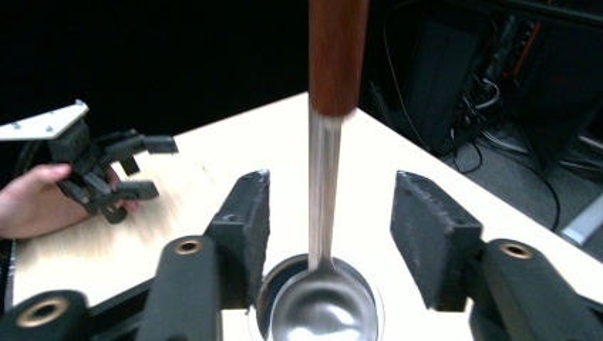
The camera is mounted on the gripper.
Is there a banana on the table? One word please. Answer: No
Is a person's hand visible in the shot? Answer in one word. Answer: Yes
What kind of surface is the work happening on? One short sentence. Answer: It's a light-coloured wooden tabletop.
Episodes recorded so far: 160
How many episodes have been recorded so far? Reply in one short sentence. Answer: 160 episodes have been recorded so far.
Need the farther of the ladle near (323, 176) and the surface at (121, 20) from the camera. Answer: Of the ladle near (323, 176) and the surface at (121, 20), the one sitting further away is the surface at (121, 20).
